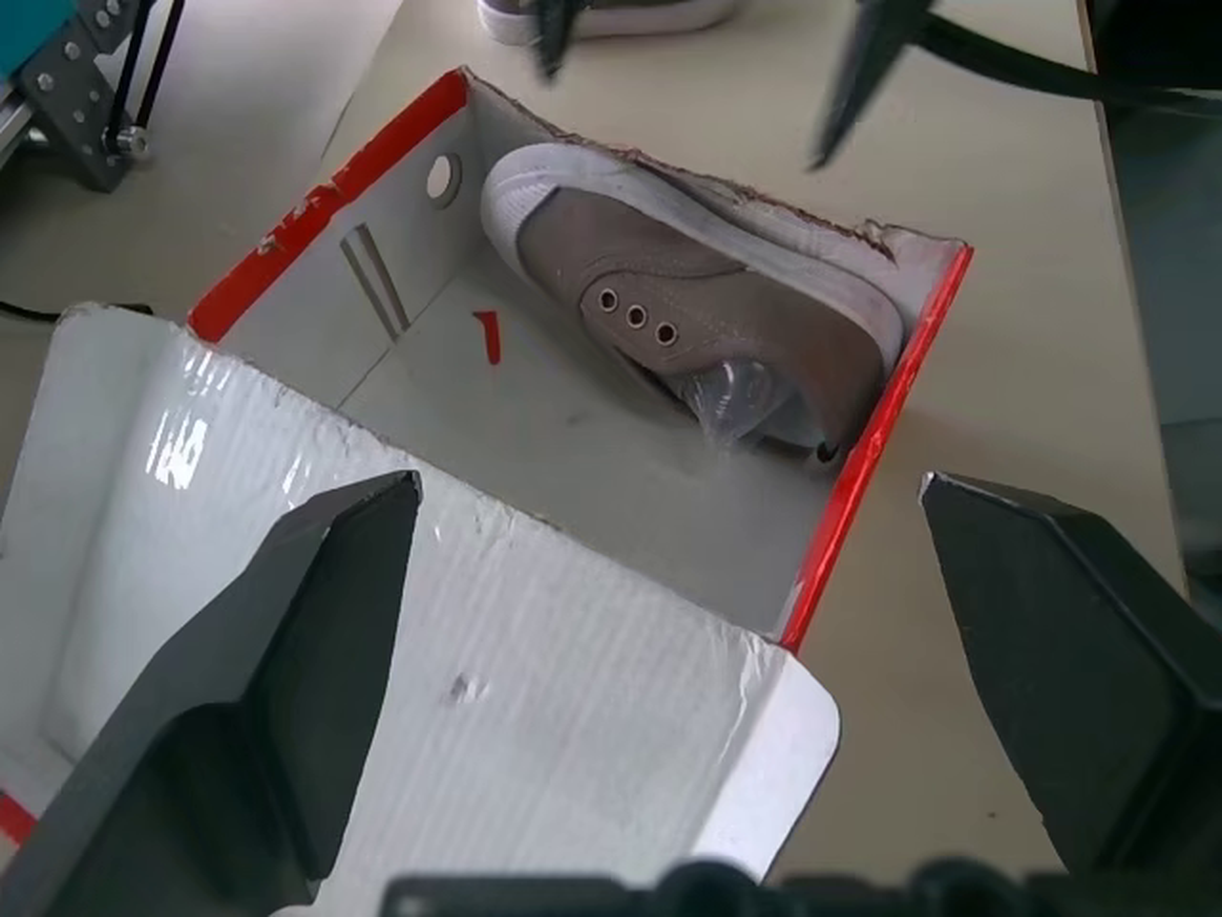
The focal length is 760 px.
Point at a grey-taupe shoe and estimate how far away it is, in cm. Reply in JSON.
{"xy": [722, 314], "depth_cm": 24.0}
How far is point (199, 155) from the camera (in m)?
0.376
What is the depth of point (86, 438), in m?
0.217
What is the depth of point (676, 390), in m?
0.255
